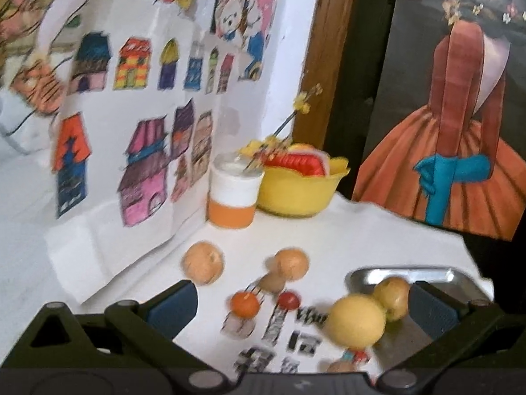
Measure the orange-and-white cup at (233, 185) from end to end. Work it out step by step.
Real size ≈ 11.8 cm
Edge pixels: (224, 227), (240, 156)
Apparent size = √((240 - 224)² + (227 - 156)²) = 73 px
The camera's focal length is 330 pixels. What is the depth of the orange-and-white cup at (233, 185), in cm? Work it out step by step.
Distance from the camera = focal length · real size / apparent size = 330 · 11.8 / 73 = 53.3 cm
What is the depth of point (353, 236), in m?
0.592
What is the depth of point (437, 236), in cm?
66.6
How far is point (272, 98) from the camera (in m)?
0.727
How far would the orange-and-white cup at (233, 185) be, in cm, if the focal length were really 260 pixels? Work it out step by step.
Distance from the camera = focal length · real size / apparent size = 260 · 11.8 / 73 = 42.0 cm
